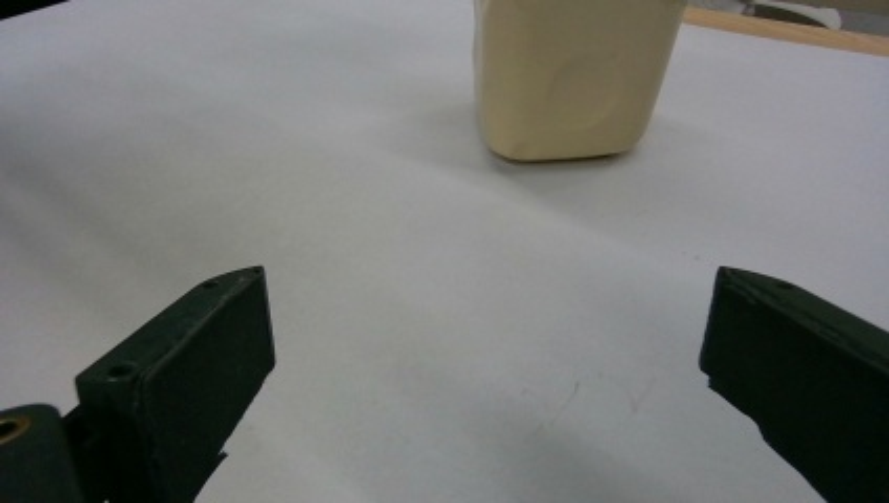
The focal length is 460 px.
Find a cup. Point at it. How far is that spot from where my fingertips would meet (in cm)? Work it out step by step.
Where the fingertips would meet: at (479, 277), depth: about 11.2 cm
Cup: at (571, 80), depth: about 19.6 cm
Forward = object depth - fingertip depth = 19.6 - 11.2 = 8.4 cm
Right of the fingertips: about 4.6 cm
Down from the fingertips: about -8.0 cm
Distance = sqrt(forward^2 + right^2 + down^2) = sqrt(8.4^2 + 4.6^2 + (-8.0)^2) = 12.5 cm
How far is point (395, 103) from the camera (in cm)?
28.4
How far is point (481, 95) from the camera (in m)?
0.220
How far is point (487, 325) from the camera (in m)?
0.168
